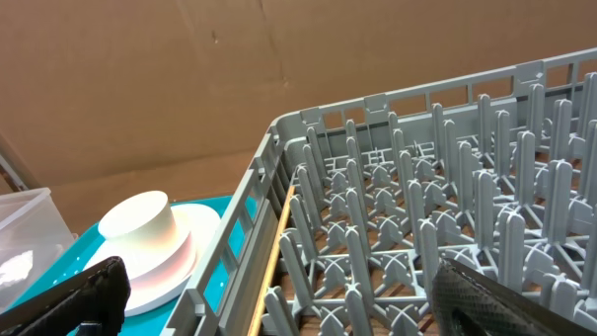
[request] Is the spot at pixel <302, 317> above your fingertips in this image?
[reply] No
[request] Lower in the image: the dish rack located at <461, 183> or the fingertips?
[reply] The fingertips
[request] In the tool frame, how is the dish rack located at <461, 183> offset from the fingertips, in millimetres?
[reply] 183 right / 87 down / 212 forward
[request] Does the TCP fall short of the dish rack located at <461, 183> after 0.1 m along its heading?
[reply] Yes
